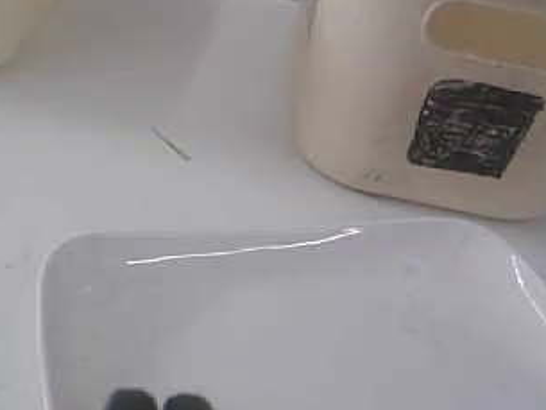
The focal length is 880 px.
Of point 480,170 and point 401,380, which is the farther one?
point 480,170

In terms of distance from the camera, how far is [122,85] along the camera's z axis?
535mm

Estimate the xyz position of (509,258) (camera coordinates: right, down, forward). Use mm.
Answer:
(115, 27, 455)

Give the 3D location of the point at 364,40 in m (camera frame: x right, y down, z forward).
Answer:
(0.044, -0.081, 0.444)

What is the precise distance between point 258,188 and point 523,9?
154 millimetres

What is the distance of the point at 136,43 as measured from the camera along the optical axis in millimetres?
586

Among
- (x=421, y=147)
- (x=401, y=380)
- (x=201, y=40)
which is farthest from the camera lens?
(x=201, y=40)

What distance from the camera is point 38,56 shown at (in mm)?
539

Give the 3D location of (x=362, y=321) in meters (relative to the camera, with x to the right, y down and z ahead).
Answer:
(0.040, 0.052, 0.404)

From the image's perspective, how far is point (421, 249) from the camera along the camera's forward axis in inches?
18.05

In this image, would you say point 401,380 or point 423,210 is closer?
point 401,380

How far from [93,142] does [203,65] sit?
0.433ft

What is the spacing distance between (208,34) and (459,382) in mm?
329

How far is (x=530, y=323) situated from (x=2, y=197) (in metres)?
0.256

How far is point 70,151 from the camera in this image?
460mm

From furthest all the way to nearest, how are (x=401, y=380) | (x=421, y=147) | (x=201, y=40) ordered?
(x=201, y=40)
(x=421, y=147)
(x=401, y=380)

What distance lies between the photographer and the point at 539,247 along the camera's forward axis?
495mm

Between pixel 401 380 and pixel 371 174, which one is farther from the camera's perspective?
pixel 371 174

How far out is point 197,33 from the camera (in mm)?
621

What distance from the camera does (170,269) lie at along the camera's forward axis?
1.314 ft

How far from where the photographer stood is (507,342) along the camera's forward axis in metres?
0.417

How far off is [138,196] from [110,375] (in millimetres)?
125

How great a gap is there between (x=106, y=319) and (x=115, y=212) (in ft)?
0.254
